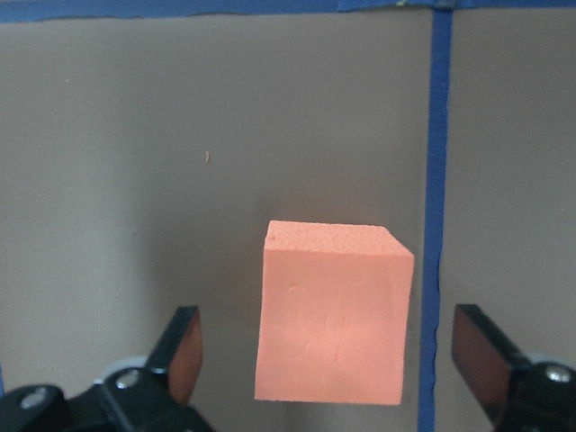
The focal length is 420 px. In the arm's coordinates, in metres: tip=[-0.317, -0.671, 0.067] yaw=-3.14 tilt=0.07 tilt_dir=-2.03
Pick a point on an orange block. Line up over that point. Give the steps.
Orange block: at (337, 281)
Where the gripper would land: (324, 312)
Gap right in the picture ≈ 0.005 m
Gap up in the picture ≈ 0.012 m
Picture right, in the arm's axes = (cos(yaw), sin(yaw)) = (cos(-3.14), sin(-3.14)) = (-1.000, -0.002)
Picture up, in the arm's axes = (-sin(yaw), cos(yaw)) = (0.002, -1.000)
Move = gap right · picture right + gap up · picture up = 0.005 · (-1.000, -0.002) + 0.012 · (0.002, -1.000) = (-0.005, -0.012) m
Target = tip + move = (-0.317, -0.671) + (-0.005, -0.012) = (-0.322, -0.683) m
Distance to move = √((-0.005)² + (-0.012)²) = 0.013 m
Lined up before the move (within 0.02 m)? 0.013 < 0.02, so yes
